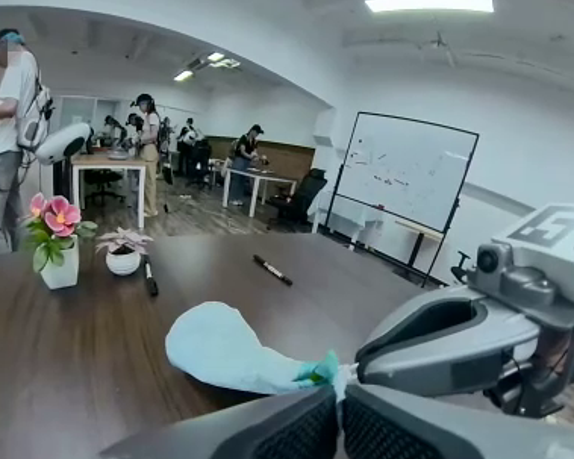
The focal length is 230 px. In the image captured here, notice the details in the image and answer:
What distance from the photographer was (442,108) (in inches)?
95.77

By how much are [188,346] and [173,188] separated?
5.196 meters

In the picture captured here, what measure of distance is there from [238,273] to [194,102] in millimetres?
6682

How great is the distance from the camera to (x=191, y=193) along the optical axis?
4688 mm

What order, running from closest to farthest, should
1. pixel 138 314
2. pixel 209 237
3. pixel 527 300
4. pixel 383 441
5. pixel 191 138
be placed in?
1. pixel 383 441
2. pixel 527 300
3. pixel 138 314
4. pixel 209 237
5. pixel 191 138

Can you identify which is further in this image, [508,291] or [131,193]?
[131,193]

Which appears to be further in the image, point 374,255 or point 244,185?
point 244,185

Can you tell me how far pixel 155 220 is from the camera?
288.5cm

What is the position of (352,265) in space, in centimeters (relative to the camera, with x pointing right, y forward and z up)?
(19.3, 65.6, -10.7)

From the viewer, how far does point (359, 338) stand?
0.334 m

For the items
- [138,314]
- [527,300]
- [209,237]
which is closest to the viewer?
[527,300]

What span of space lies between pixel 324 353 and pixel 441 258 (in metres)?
2.909

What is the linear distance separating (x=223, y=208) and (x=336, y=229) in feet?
6.586

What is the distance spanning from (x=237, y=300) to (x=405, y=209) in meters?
1.861

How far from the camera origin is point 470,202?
2249 millimetres

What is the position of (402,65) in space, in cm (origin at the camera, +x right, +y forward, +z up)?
(151.4, 277.2, 244.4)

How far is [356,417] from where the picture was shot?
75 mm

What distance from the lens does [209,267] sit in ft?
1.583

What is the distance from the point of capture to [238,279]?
0.457 metres

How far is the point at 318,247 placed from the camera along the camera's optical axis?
755 millimetres

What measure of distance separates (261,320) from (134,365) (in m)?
0.189

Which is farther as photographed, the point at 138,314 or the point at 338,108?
the point at 338,108

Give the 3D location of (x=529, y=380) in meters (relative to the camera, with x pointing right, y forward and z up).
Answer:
(0.152, 0.074, -0.092)
